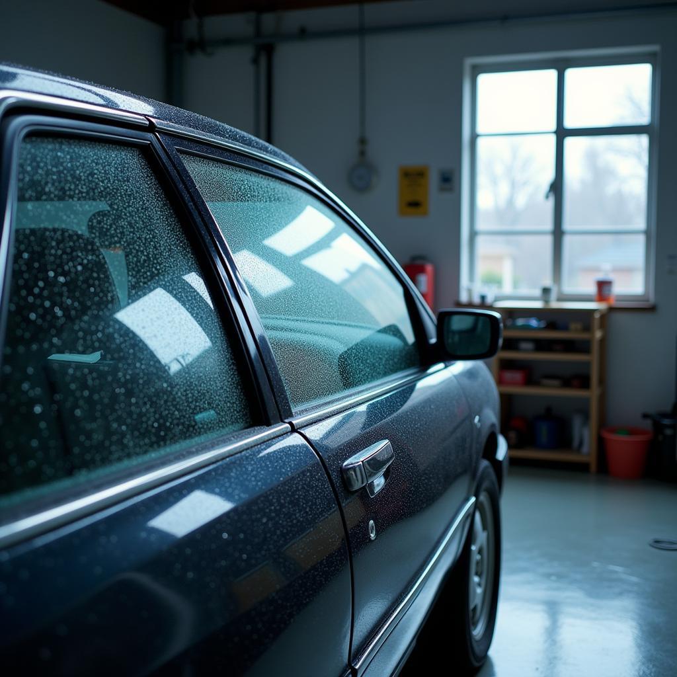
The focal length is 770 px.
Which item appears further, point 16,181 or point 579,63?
point 579,63

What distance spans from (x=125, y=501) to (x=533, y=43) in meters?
5.61

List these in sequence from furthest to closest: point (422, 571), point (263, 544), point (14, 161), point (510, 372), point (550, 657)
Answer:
1. point (510, 372)
2. point (550, 657)
3. point (422, 571)
4. point (263, 544)
5. point (14, 161)

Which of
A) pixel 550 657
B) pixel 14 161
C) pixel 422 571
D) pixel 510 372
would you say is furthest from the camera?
pixel 510 372

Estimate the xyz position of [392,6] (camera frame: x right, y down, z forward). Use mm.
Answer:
(408, -2515, 5805)

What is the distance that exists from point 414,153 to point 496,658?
419 cm

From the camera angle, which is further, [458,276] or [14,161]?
[458,276]

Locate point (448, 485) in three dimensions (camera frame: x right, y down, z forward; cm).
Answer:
(24, 33, 170)

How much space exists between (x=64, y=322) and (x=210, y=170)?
446 mm

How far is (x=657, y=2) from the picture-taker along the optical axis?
5.21 metres

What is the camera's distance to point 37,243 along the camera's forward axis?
2.45 ft

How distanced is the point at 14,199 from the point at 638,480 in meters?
4.96

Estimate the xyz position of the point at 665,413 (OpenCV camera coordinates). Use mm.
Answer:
(2234, 513, 5238)

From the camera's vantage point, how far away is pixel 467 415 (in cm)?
195

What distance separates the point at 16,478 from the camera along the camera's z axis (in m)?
0.63

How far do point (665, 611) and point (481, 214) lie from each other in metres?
3.71

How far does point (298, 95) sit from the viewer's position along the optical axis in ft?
20.1

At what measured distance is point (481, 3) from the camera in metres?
5.61

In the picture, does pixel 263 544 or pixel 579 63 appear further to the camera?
pixel 579 63

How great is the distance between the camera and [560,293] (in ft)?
19.0

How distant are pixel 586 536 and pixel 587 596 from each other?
79cm

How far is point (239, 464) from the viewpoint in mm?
884

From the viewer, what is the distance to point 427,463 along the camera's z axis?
1515 mm
